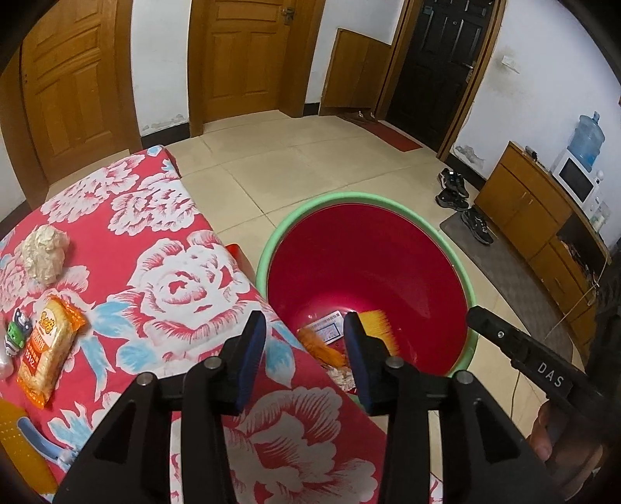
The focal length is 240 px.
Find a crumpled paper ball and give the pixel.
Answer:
[45, 254]

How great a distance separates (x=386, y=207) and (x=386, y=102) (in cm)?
250.7

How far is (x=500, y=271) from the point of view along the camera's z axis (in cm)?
102.9

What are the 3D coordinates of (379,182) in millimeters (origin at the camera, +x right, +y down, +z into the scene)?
(424, -442, 1331)

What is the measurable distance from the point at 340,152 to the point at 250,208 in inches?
32.43

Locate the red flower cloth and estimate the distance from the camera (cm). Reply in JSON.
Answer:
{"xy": [175, 271], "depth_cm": 16.2}

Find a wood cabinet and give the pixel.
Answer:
(532, 206)

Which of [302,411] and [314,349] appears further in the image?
[314,349]

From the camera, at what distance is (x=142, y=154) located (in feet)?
0.854

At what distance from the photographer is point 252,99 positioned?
165.2 cm

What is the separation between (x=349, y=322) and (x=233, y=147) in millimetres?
1497

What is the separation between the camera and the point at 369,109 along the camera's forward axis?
2148 millimetres

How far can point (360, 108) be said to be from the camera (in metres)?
2.089

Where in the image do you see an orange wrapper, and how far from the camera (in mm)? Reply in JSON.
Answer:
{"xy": [322, 349], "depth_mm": 376}

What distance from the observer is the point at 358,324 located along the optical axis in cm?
10.8

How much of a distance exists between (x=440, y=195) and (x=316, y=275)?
1.291 m

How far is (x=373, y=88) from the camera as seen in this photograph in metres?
1.927

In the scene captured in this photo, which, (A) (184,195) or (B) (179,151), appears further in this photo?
(B) (179,151)

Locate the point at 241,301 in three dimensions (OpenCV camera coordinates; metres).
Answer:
(-0.045, 0.031, 0.156)

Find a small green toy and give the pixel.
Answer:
(18, 330)

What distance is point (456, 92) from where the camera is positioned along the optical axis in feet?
4.821

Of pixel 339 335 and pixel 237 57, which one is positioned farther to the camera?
pixel 237 57

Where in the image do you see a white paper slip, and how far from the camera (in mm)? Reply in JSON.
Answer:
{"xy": [326, 328], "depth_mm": 420}
